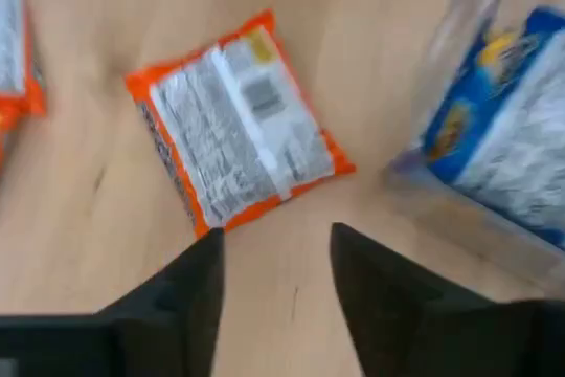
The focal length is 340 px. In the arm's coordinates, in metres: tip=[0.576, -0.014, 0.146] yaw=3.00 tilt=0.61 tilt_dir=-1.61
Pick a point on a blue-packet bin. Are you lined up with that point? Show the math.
Blue-packet bin: at (514, 115)
Going straight down, the gripper lands at: (271, 263)
Gap right in the image: about 0.122 m
Gap up in the image: about 0.069 m
Image right, in the arm's axes = (cos(yaw), sin(yaw)) = (cos(3.00), sin(3.00)) = (-0.990, 0.141)
Image up, in the arm's axes = (-sin(yaw), cos(yaw)) = (-0.141, -0.990)
Move = gap right * image right + gap up * image up = 0.122 * (-0.990, 0.141) + 0.069 * (-0.141, -0.990) = (-0.131, -0.051) m
Goal = tip + move = (0.576, -0.014) + (-0.131, -0.051) = (0.445, -0.065) m
Length of the move = sqrt((-0.131)^2 + (-0.051)^2) = 0.141 m
Lined up (within 0.02 m)? 0.141 >= 0.02, so no
